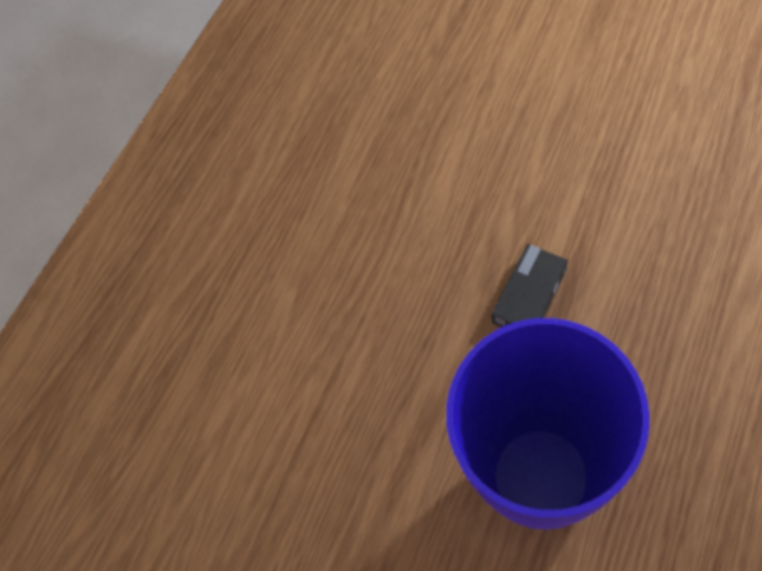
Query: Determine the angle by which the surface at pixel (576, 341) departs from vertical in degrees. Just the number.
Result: 3
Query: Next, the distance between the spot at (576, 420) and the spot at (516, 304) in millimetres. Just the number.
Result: 99
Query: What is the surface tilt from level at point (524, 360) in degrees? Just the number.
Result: 85
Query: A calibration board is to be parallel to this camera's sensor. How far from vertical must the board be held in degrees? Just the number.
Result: 64
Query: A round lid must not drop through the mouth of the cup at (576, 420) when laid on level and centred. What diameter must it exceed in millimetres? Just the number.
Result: 93
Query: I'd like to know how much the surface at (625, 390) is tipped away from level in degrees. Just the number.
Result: 87
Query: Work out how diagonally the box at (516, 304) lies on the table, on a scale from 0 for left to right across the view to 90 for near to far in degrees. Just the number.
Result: 61
